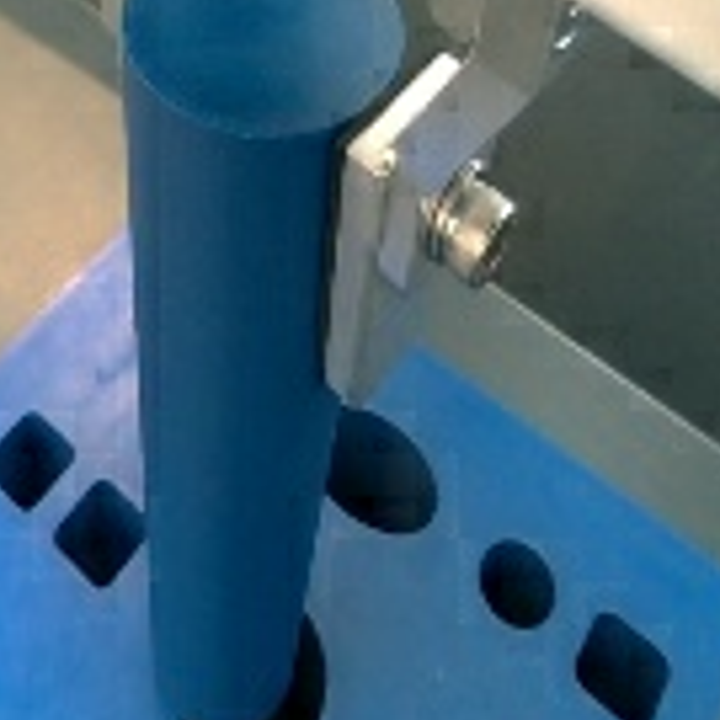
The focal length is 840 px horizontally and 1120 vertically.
The range from the camera to the spot at pixel [280, 210] is one hundred fifteen millimetres.
From the viewpoint of this photo, the spot at pixel [632, 381] is three hundred sixty-eight millimetres away.
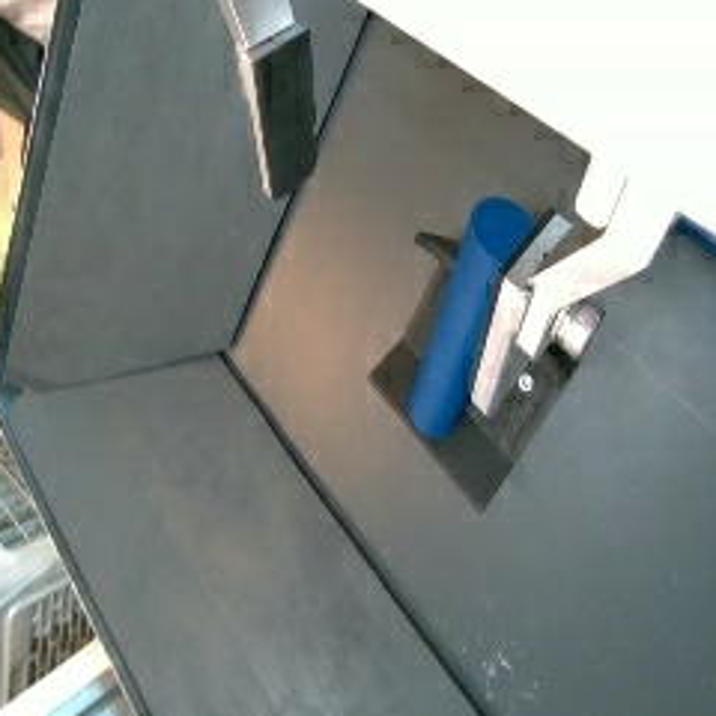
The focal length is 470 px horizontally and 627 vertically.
The range from the camera to the spot at pixel [416, 332] is three hundred ninety-four millimetres.
From the viewpoint of this photo, the spot at pixel [553, 696] is three hundred sixty-seven millimetres away.
